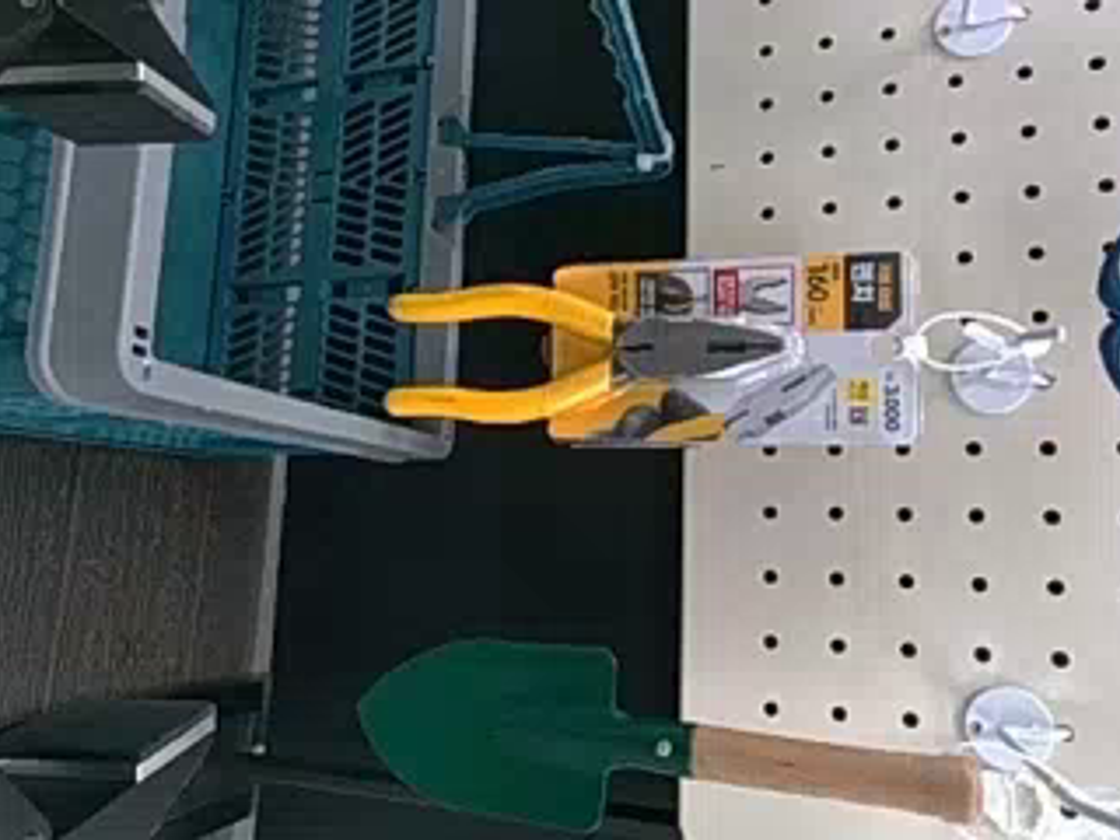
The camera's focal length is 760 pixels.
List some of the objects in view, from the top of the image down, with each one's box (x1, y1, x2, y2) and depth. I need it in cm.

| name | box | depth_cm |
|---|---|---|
| yellow pliers | [385, 284, 788, 424] | 28.7 |
| green garden trowel | [360, 640, 984, 833] | 27.9 |
| white wall hook | [962, 686, 1074, 774] | 31.2 |

